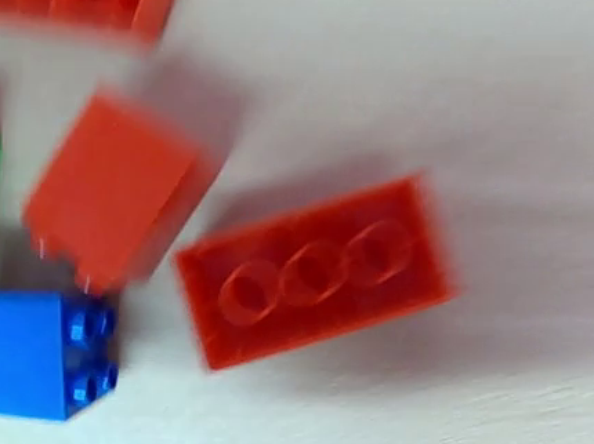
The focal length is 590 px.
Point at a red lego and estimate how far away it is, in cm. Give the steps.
Location: (354, 262)
Edges: (191, 310), (437, 237)
Span in pixels = sqrt((437 - 191)**2 + (310 - 237)**2) = 257 px
Physical span ~ 6.2 cm
Depth = focal length * physical span / span in pixels = 590 * 6.2 / 257 = 14.2 cm
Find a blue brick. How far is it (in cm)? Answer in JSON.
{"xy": [28, 356], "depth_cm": 13.9}
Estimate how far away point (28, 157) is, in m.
0.171
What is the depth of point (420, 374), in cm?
15.8
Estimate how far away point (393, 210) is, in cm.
13.7
